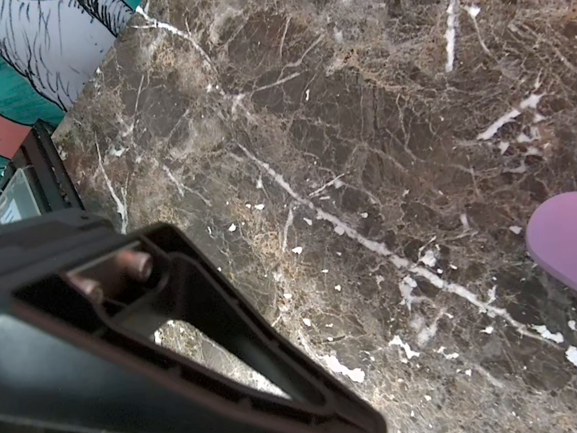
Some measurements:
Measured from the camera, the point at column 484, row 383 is 252 mm away.
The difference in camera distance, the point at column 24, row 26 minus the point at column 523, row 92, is 208 mm.
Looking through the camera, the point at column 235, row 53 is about 434 mm away.
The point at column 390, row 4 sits 368 mm from the camera.
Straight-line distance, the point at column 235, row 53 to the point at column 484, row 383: 346 mm.
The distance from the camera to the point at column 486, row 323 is 263 mm.
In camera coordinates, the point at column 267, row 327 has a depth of 104 mm.
